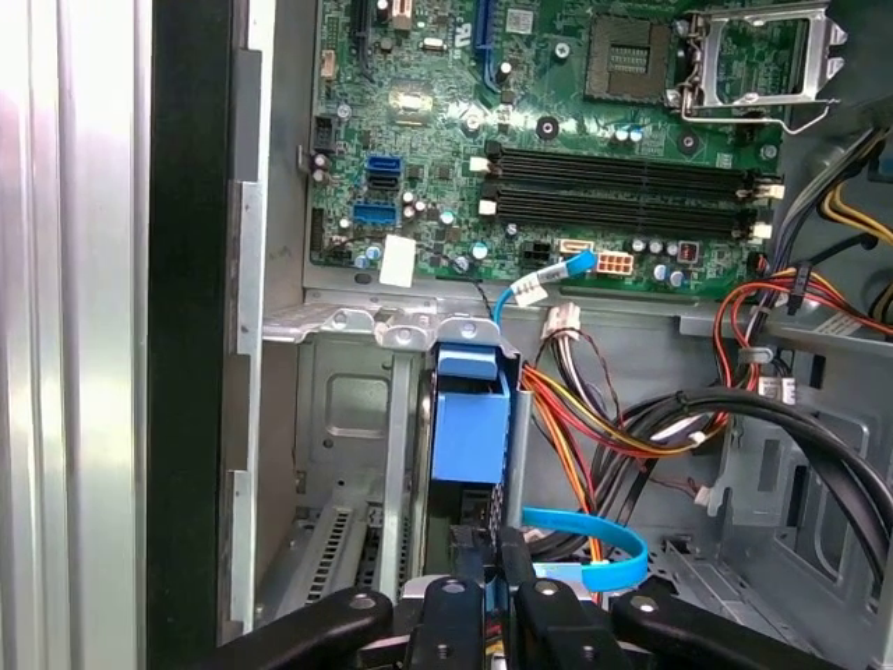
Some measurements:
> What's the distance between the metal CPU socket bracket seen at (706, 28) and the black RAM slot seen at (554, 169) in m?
About 0.105 metres
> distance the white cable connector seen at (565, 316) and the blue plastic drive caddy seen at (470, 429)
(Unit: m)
About 0.154 metres
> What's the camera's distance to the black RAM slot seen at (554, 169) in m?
About 0.285 metres
